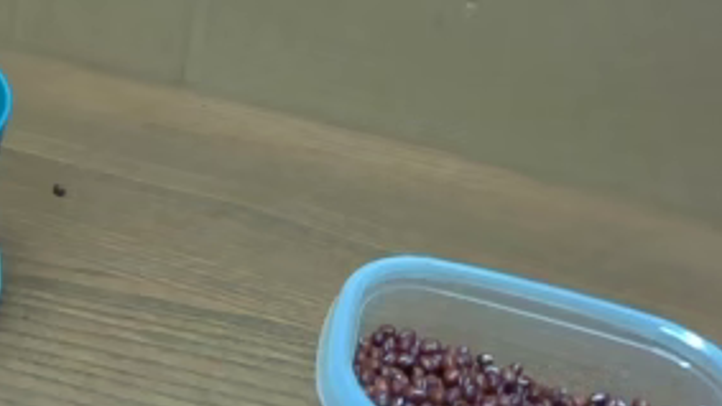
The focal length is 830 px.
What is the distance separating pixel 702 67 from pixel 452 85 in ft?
0.524

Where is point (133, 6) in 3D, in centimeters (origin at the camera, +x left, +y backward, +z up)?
(17.2, -60.6, 14.9)

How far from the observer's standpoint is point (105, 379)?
0.345 metres

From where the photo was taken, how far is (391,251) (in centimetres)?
49.2

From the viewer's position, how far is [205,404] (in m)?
0.348

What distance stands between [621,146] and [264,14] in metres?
0.269

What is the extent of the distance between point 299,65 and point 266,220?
170 mm

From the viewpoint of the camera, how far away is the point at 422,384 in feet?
1.061

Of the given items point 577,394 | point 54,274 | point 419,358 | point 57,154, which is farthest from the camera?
point 57,154

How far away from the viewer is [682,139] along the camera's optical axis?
2.003 feet

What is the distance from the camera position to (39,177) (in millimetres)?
469

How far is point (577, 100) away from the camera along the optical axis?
1.988 ft

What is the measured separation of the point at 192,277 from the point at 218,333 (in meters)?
0.045

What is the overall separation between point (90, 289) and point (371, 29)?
0.977 feet

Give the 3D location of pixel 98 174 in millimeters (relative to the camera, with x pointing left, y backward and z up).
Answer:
(160, -488, 17)

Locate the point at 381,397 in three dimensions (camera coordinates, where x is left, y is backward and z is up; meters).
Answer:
(-0.006, -0.307, -0.070)

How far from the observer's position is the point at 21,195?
448 mm

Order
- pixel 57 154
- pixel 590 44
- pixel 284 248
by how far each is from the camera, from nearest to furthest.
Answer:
pixel 284 248 < pixel 57 154 < pixel 590 44

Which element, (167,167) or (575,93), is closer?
(167,167)

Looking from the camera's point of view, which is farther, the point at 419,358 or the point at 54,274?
the point at 54,274

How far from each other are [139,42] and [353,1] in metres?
0.168

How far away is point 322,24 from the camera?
1.963 feet

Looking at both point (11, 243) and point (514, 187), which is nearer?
point (11, 243)
